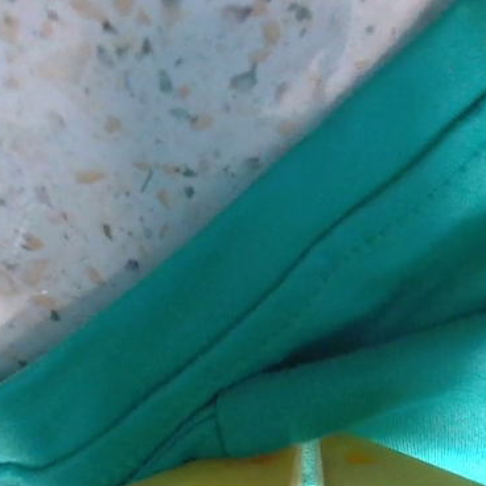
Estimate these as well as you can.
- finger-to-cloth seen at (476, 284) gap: 4 centimeters.
